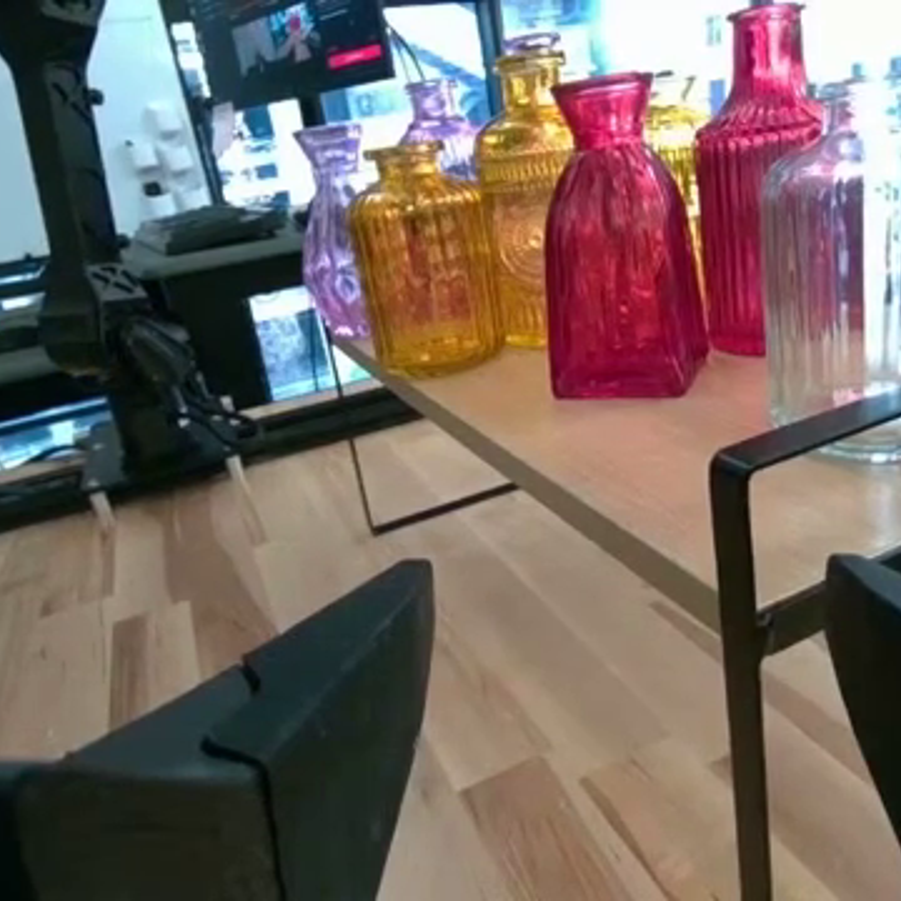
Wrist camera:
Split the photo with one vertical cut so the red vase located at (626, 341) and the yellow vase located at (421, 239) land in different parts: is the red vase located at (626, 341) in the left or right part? right
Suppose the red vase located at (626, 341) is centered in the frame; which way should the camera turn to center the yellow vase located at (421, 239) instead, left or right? left
